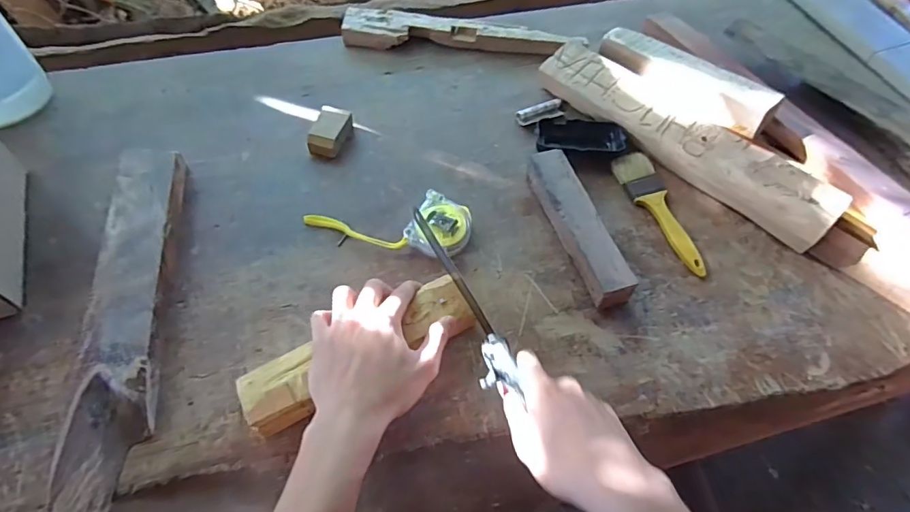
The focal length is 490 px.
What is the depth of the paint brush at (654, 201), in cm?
58.9
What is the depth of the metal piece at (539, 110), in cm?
66.7
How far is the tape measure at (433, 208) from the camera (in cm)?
55.8
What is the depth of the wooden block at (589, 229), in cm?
55.5
